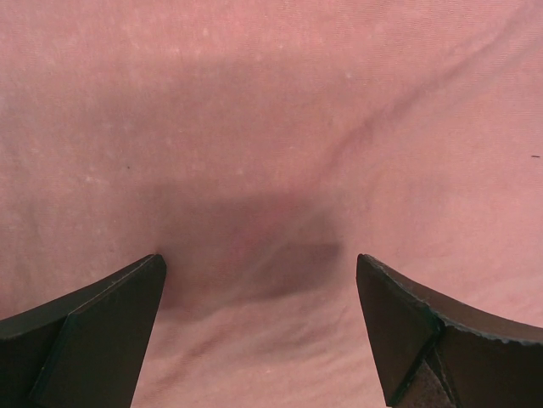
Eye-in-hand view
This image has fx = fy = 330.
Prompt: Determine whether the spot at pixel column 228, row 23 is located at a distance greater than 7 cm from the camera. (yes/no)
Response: yes

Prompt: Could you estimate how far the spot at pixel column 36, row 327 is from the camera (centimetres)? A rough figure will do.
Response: Around 7 cm.

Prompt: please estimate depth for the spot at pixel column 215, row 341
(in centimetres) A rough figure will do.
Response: It's 17 cm away.

